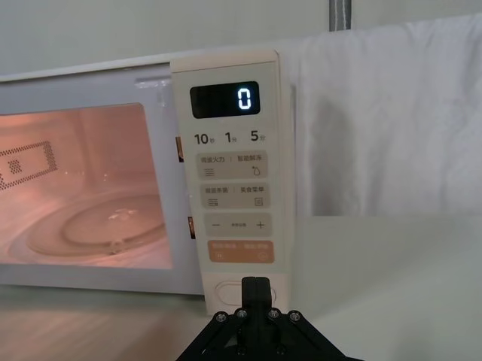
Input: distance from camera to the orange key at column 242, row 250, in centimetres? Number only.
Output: 26.0
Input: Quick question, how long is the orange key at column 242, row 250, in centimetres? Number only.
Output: 5.8
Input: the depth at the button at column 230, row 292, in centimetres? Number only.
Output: 27.7
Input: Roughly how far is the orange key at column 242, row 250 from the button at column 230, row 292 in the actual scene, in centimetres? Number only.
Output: 4.7
